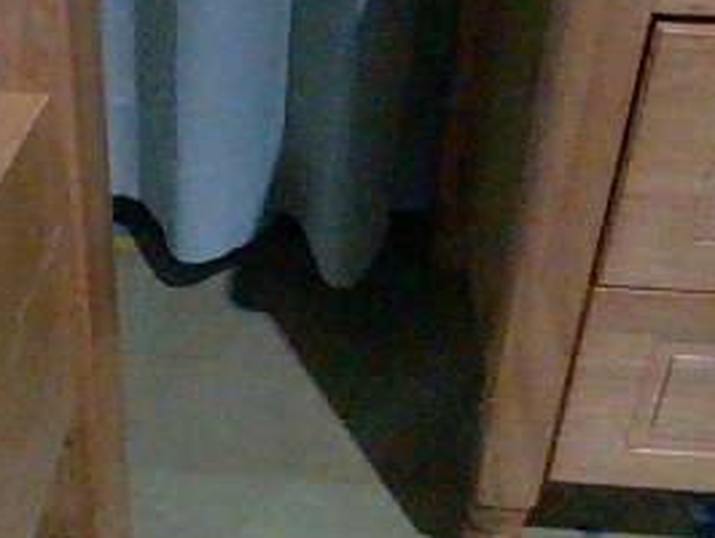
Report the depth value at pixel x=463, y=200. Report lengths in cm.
83.3

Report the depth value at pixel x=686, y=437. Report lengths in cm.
62.2

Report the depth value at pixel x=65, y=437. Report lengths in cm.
45.5

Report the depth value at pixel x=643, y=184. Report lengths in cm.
51.8

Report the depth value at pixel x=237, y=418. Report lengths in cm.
83.2

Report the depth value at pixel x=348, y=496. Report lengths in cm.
78.0

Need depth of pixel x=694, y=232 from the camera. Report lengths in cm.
53.3

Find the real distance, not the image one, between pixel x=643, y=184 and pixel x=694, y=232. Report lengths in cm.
3.8

